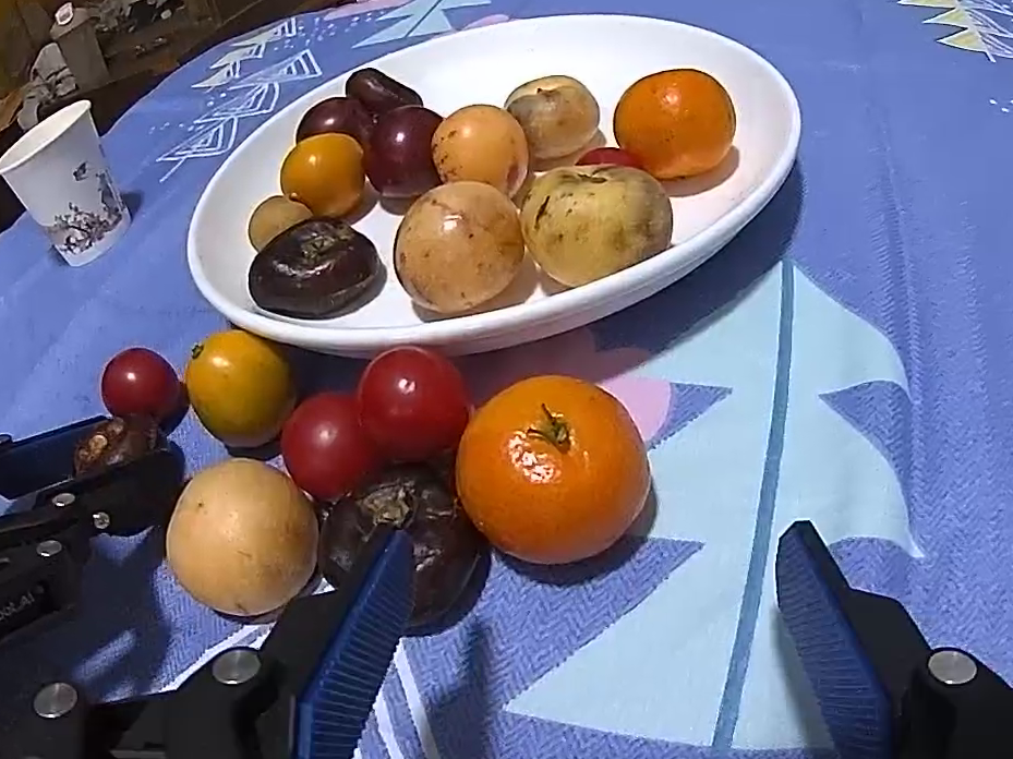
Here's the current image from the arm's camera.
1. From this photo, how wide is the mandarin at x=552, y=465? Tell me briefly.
Probably around 44 mm.
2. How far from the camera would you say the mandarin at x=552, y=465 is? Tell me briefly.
It's about 142 mm away.
